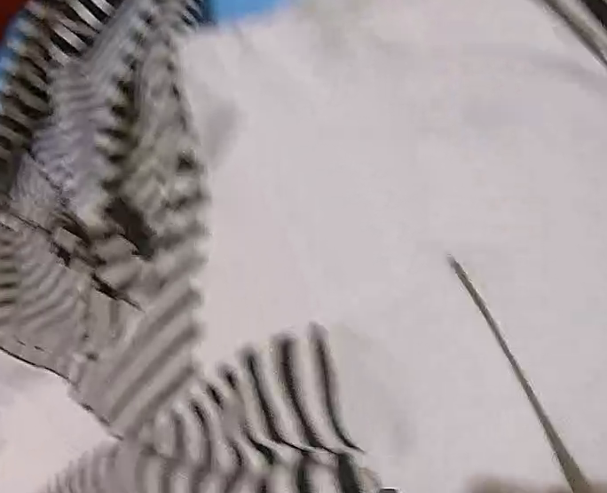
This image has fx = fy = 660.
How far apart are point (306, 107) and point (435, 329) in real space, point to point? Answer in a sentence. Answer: Point (435, 329) lies at a distance from point (306, 107) of about 0.121 m.
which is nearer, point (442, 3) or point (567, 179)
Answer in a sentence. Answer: In the depth comparison of point (442, 3) and point (567, 179), the closer one is point (567, 179).
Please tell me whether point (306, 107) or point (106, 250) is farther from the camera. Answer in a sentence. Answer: Seen from the camera, of point (306, 107) and point (106, 250) the further one is point (106, 250).
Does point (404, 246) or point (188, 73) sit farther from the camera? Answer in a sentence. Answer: In terms of distance to the camera, between point (404, 246) and point (188, 73) the larger belongs to point (188, 73).
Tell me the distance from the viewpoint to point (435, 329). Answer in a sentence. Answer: The distance from the camera to point (435, 329) comes out to 0.206 m.
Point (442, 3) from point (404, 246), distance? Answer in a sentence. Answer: Between point (442, 3) and point (404, 246), the distance is 0.105 m.
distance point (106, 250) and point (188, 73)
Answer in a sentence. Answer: Between point (106, 250) and point (188, 73), the distance is 0.100 m.
